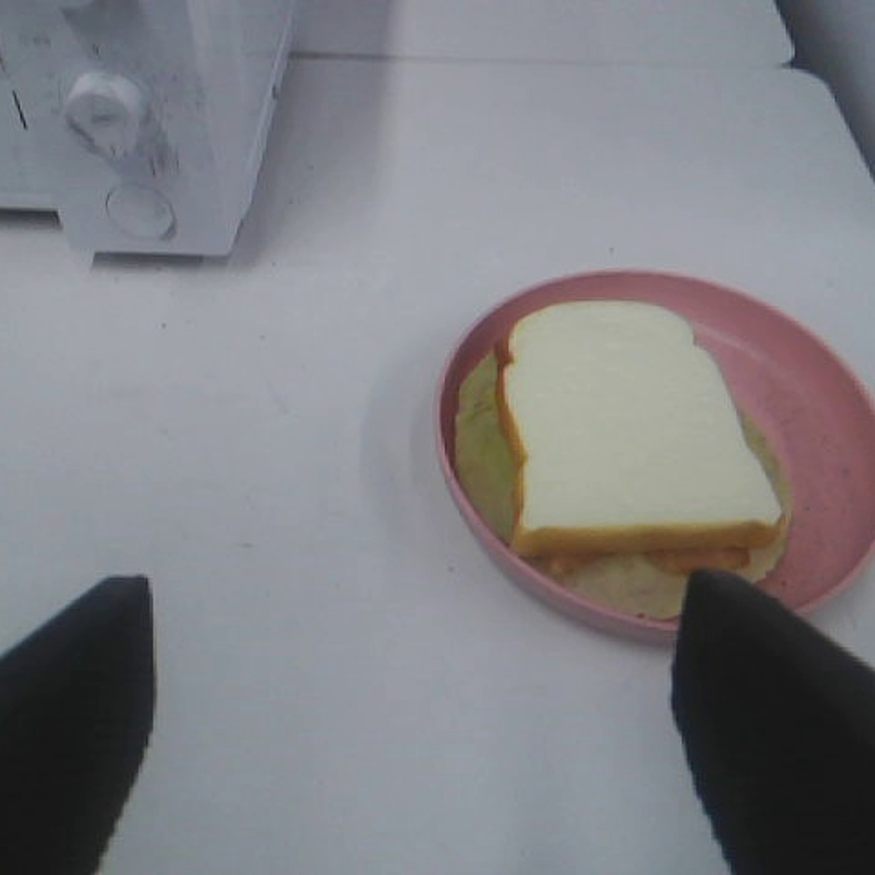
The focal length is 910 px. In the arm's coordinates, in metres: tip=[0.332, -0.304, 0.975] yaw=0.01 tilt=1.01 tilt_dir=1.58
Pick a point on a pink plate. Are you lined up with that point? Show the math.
Pink plate: pixel (828, 391)
Spot straight below the gripper: below the image
Gap right in the image ≈ 0.207 m
Gap up in the image ≈ 0.219 m
Image right, in the arm's axes = (cos(yaw), sin(yaw)) = (cos(0.01), sin(0.01)) = (1.000, 0.010)
Image up, in the arm's axes = (-sin(yaw), cos(yaw)) = (-0.010, 1.000)
Move = gap right × image right + gap up × image up = 0.207 × (1.000, 0.010) + 0.219 × (-0.010, 1.000) = (0.205, 0.221) m
New position = tip + move = (0.332, -0.304) + (0.205, 0.221) = (0.537, -0.083) m
Length of the move = √(0.205² + 0.221²) = 0.301 m
Lined up (within 0.02 m)? 0.301 ≥ 0.02, so no
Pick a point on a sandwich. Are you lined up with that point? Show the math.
Sandwich: pixel (626, 427)
Spot straight below the gripper: below the image
Gap right in the image ≈ 0.099 m
Gap up in the image ≈ 0.180 m
Image right, in the arm's axes = (cos(yaw), sin(yaw)) = (cos(0.01), sin(0.01)) = (1.000, 0.010)
Image up, in the arm's axes = (-sin(yaw), cos(yaw)) = (-0.010, 1.000)
Move = gap right × image right + gap up × image up = 0.099 × (1.000, 0.010) + 0.180 × (-0.010, 1.000) = (0.097, 0.181) m
New position = tip + move = (0.332, -0.304) + (0.097, 0.181) = (0.429, -0.123) m
Length of the move = √(0.097² + 0.181²) = 0.205 m
Lined up (within 0.02 m)? 0.205 ≥ 0.02, so no
